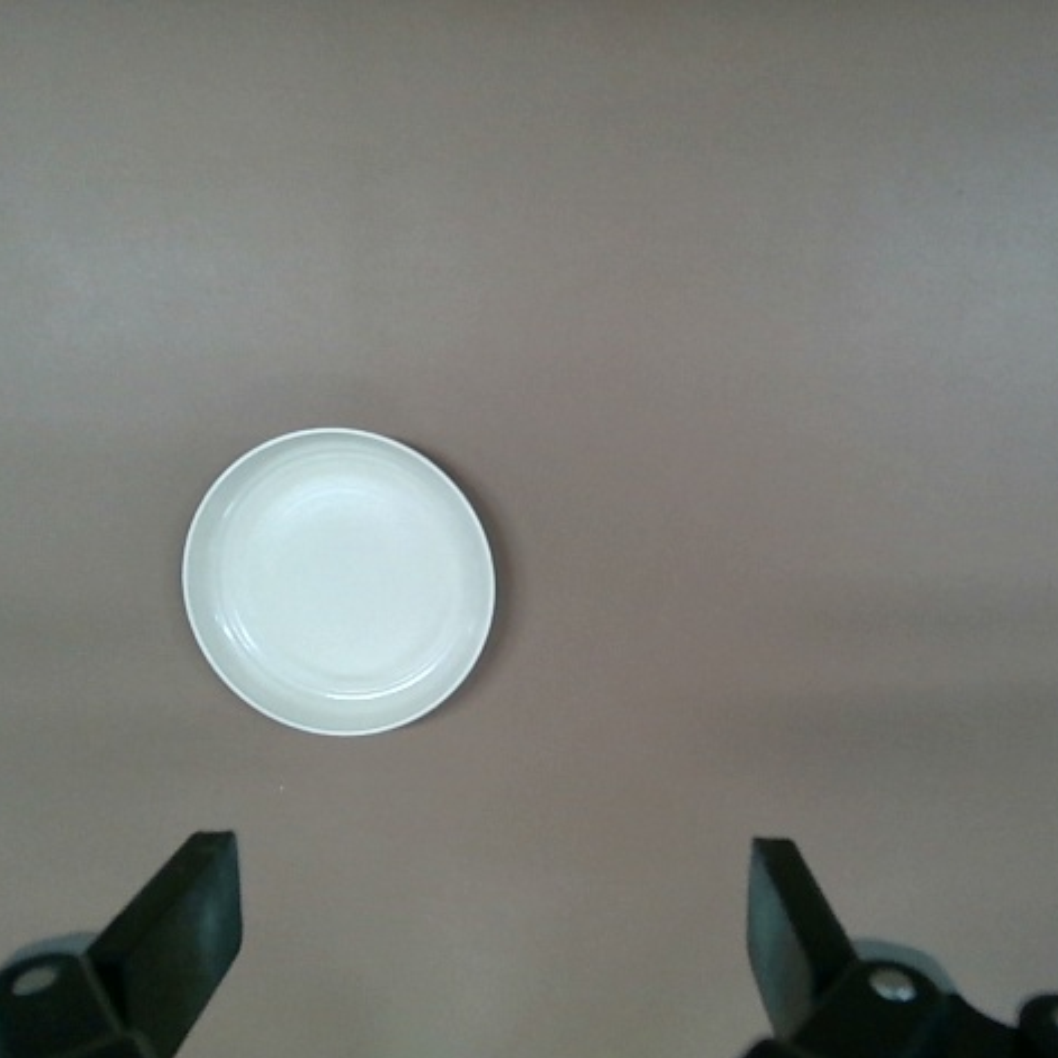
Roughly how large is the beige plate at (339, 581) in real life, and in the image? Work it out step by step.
Real size: about 20.0 cm
Edge pixels: (182, 582), (496, 582)
Size in the image = 496 - 182 = 314 px
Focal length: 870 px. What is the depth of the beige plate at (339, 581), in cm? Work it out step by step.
Depth = focal length * real size / size in the image = 870 * 20.0 / 314 = 55.4 cm
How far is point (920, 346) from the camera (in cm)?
54.1
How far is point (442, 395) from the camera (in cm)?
55.1
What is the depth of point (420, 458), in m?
0.533
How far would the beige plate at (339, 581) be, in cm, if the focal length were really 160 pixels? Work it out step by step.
Depth = focal length * real size / size in the image = 160 * 20.0 / 314 = 10.2 cm
